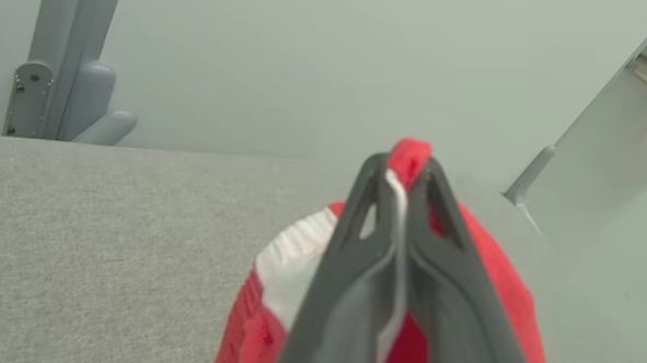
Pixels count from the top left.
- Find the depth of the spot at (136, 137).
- I'd estimate 74.9 cm.
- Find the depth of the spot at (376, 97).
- I'd estimate 86.8 cm.
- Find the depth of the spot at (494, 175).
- I'd estimate 119.4 cm.
